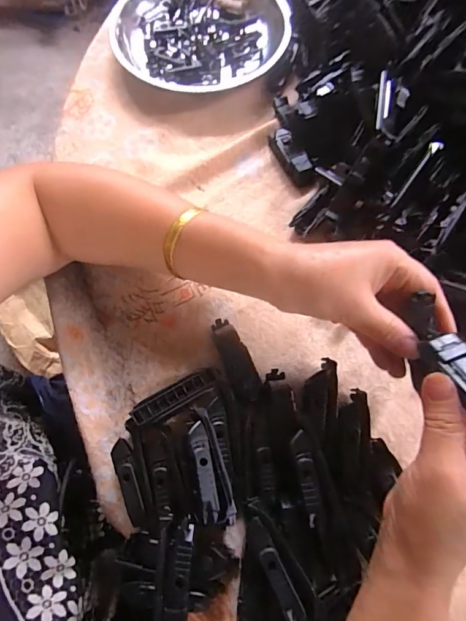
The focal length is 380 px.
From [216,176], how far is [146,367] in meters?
0.201

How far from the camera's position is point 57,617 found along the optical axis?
8.65 inches

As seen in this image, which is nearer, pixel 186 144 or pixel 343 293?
pixel 343 293

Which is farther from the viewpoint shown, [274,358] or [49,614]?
[274,358]

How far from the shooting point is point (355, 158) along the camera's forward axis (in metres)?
0.358

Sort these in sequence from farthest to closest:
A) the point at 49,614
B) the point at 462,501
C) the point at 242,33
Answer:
the point at 242,33
the point at 49,614
the point at 462,501

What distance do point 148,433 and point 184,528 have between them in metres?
0.084

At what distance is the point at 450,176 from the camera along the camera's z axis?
33.3cm

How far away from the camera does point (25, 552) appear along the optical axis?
0.235 metres

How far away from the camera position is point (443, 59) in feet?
1.105

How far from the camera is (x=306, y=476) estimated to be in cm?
25.2

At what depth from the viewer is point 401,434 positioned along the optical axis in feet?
1.008

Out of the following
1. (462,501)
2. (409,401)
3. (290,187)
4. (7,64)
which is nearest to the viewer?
(462,501)

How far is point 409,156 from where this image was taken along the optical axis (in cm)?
33.5

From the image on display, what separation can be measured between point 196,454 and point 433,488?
5.53 inches

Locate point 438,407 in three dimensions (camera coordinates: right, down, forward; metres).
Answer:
(0.110, 0.054, 0.210)

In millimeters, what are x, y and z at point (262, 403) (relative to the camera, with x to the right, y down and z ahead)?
(22, 74, 290)

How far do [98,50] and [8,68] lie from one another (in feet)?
4.616

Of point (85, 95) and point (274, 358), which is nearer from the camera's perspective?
point (274, 358)

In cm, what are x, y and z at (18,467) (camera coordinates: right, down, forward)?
(-15.1, 11.1, 24.1)

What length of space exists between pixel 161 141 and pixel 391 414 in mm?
337

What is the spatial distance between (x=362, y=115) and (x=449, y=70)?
0.065m

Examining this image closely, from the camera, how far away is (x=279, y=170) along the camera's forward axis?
396 millimetres
